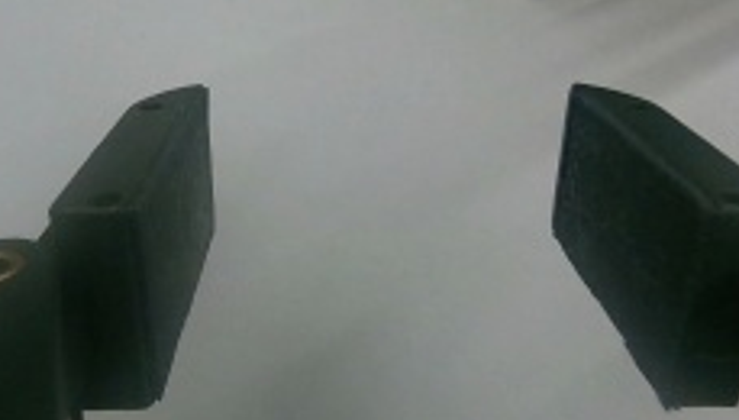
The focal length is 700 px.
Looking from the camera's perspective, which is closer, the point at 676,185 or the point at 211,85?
the point at 676,185

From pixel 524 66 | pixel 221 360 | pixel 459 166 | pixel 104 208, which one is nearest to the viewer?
pixel 104 208

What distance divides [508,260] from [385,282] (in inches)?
1.12

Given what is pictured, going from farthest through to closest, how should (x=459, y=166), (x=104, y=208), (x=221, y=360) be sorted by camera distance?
(x=459, y=166) → (x=221, y=360) → (x=104, y=208)

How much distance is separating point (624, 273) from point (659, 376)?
0.52 inches

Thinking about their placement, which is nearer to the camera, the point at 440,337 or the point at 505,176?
the point at 440,337

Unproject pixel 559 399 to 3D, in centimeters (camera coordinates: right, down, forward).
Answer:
(3.7, 3.7, 14.2)

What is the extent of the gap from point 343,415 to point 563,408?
0.043 meters

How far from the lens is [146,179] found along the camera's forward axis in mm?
79

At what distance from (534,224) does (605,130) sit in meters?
0.070

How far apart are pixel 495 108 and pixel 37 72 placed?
113mm

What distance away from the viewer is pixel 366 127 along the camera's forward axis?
170 millimetres

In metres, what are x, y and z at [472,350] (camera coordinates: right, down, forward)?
(0.020, 0.028, 0.144)

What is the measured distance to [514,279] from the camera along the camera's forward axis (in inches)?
6.08

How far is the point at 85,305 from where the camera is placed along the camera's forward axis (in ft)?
0.249

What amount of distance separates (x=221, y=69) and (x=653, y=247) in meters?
0.118

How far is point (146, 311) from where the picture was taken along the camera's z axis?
7.7 centimetres

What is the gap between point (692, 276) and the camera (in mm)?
79

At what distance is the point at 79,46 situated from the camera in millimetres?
167

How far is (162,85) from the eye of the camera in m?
0.166

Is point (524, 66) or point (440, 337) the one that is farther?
point (524, 66)

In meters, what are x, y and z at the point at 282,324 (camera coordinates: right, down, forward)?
(-0.017, 0.022, 0.139)

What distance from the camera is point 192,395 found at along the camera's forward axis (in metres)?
0.129
